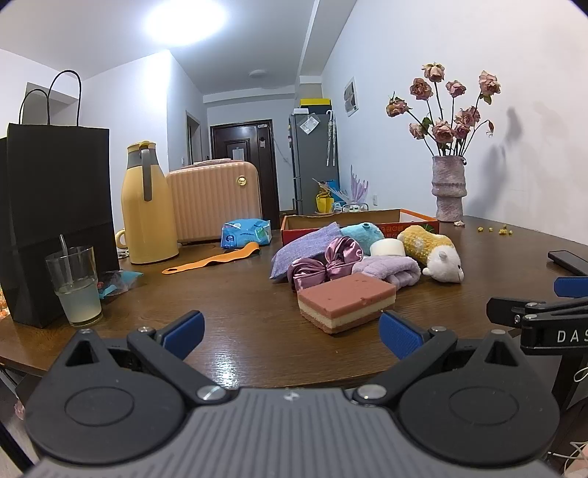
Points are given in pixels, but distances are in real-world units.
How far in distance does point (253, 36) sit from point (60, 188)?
3252 mm

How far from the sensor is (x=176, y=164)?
3.01 m

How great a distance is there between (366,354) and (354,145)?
105.28 inches

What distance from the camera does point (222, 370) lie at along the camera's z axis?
0.23 metres

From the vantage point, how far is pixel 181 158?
3.21m

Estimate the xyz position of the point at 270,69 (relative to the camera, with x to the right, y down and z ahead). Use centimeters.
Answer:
(-34.1, -269.2, 358.5)

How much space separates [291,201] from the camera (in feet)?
16.62

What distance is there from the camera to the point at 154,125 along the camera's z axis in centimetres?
259.5

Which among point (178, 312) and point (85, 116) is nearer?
point (178, 312)

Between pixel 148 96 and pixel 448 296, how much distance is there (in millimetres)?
3396

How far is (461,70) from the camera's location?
834mm

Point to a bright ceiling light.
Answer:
[186,20]

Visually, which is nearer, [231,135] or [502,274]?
[502,274]

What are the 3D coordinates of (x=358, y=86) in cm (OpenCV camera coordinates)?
(59.8, -145.5, 217.3)

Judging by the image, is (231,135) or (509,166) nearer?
(509,166)

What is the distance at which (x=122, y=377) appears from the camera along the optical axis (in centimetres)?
5.6

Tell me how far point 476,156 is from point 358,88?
166.8 cm

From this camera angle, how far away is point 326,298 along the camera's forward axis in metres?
0.29
